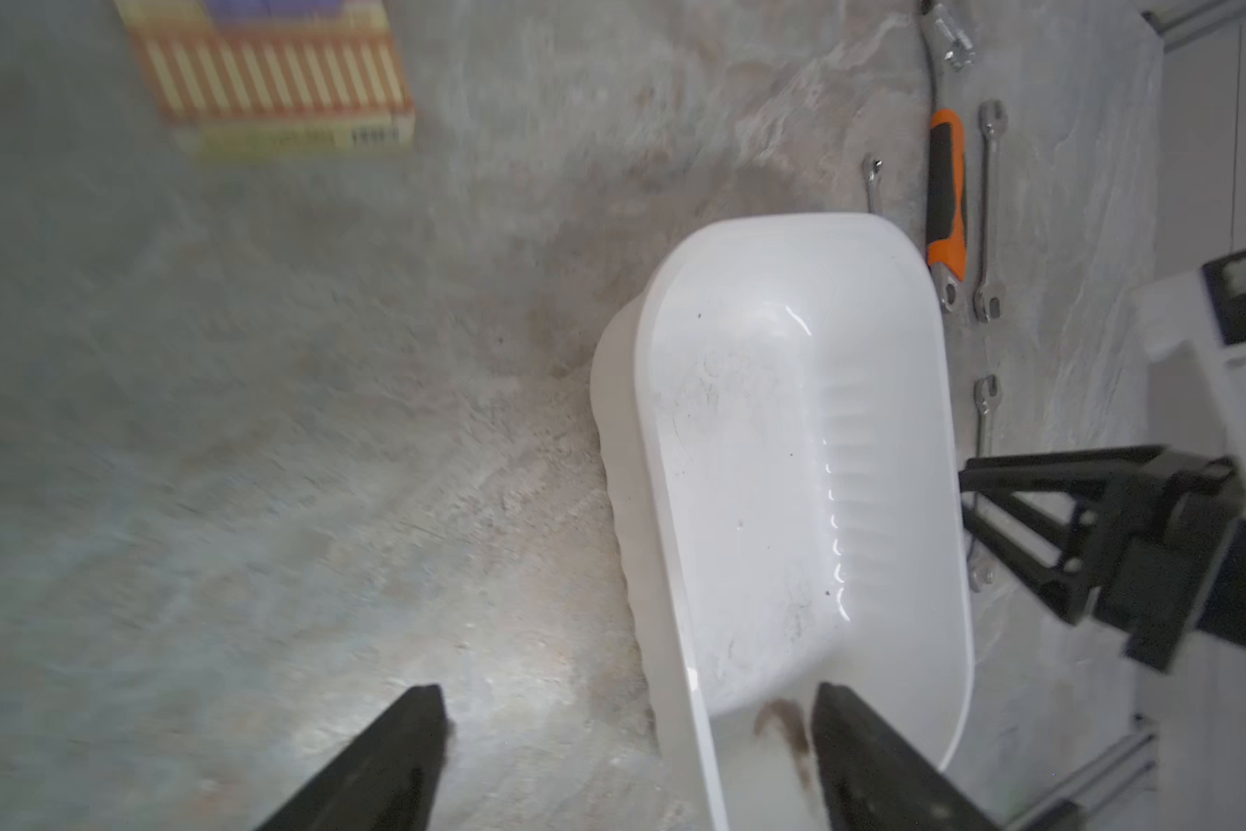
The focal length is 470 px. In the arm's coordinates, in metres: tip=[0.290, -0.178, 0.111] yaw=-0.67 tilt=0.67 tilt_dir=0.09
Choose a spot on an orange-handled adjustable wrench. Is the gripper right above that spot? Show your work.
Orange-handled adjustable wrench: at (945, 193)
Going straight down, the gripper lands at: (506, 556)
Offset right in the picture ~ 0.264 m
Offset up in the picture ~ 0.179 m
Picture right, in the arm's axes = (cos(yaw), sin(yaw)) = (cos(-0.67), sin(-0.67)) = (0.784, -0.621)
Picture up, in the arm's axes = (-sin(yaw), cos(yaw)) = (0.621, 0.784)
Move = offset right * picture right + offset up * picture up = 0.264 * (0.784, -0.621) + 0.179 * (0.621, 0.784) = (0.318, -0.024) m
Target = tip + move = (0.290, -0.178) + (0.318, -0.024) = (0.608, -0.202) m
Distance to move = sqrt(0.318**2 + (-0.024)**2) = 0.319 m
Lined up (within 0.02 m)? 0.319 >= 0.02, so no
